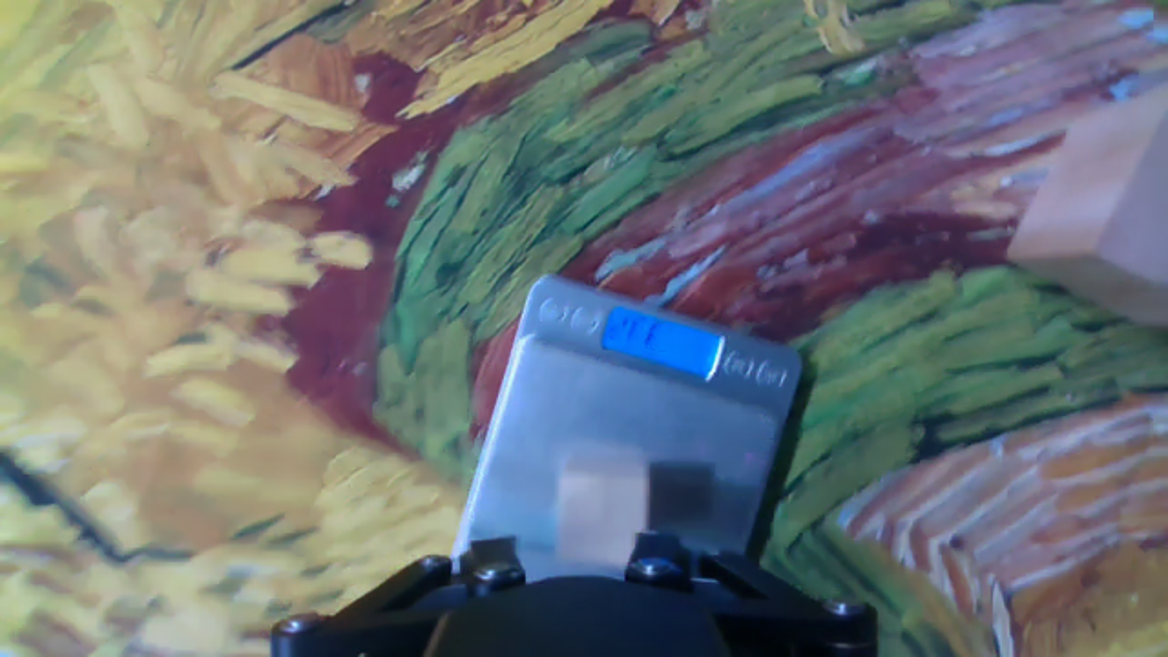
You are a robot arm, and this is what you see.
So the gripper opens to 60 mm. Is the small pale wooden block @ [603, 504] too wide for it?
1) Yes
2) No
2) No
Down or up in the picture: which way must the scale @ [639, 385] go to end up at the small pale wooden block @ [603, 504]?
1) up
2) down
2) down
